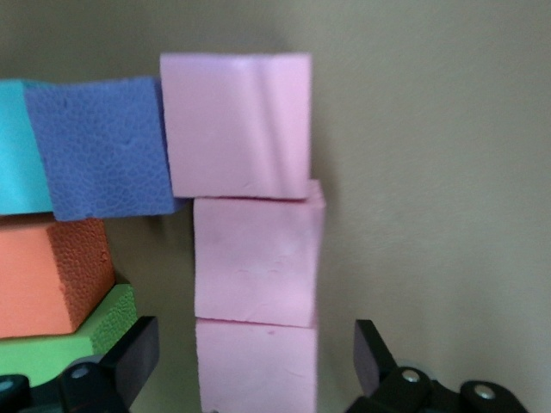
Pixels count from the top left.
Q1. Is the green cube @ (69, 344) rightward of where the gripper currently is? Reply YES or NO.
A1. NO

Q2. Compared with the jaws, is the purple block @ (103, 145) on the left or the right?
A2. left

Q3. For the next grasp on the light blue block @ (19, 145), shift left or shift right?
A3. left

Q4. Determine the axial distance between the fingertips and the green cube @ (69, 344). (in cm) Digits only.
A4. 1.2

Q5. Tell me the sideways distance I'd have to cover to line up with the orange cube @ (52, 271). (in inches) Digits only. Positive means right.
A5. -4.1

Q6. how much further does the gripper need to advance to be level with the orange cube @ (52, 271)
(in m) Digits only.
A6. 0.006

